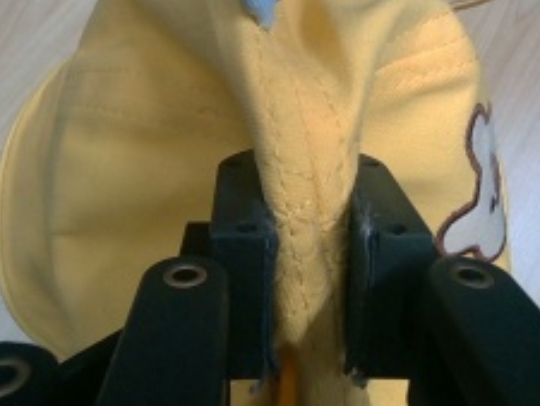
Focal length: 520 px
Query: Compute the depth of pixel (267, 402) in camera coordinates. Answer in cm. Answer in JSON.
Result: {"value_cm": 9.3}
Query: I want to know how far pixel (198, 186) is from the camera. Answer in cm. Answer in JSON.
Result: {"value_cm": 14.5}
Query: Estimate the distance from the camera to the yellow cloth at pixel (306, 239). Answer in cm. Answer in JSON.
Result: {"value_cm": 8.9}
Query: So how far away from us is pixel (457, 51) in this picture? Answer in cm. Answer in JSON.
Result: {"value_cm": 14.4}
